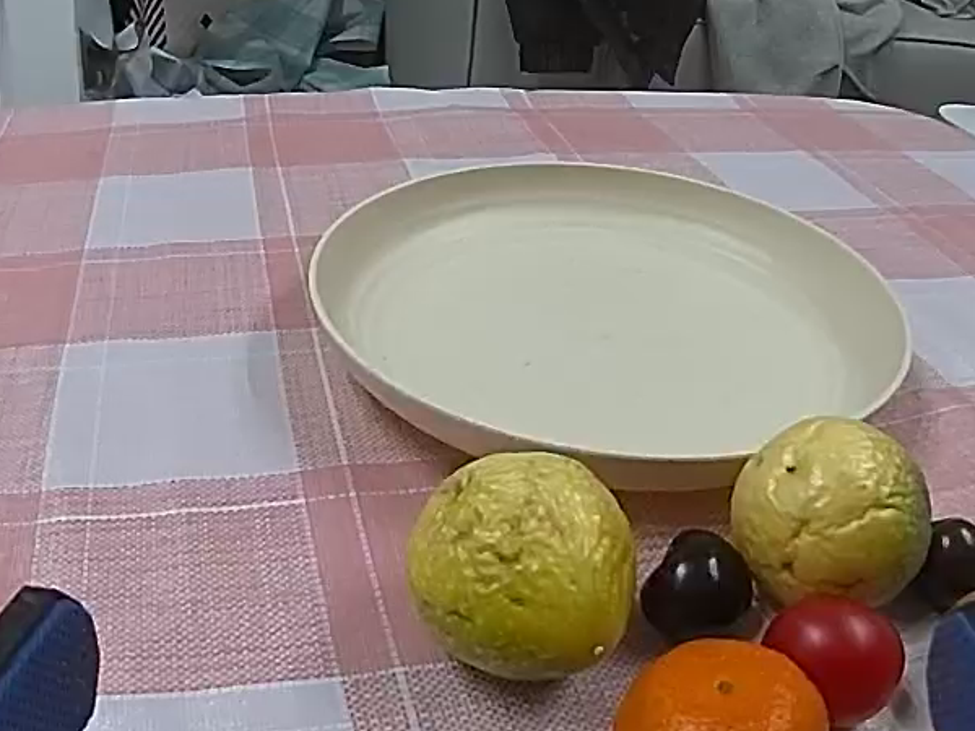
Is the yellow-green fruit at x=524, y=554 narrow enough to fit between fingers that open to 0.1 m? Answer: Yes.
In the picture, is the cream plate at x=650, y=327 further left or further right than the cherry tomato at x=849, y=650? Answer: Left.
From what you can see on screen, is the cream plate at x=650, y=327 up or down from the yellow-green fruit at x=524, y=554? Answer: Up.
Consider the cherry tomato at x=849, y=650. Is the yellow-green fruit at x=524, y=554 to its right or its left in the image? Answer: Left.
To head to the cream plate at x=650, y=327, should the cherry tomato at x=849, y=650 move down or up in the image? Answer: Up.
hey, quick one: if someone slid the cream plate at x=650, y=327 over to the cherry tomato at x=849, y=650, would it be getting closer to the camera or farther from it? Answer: Closer.
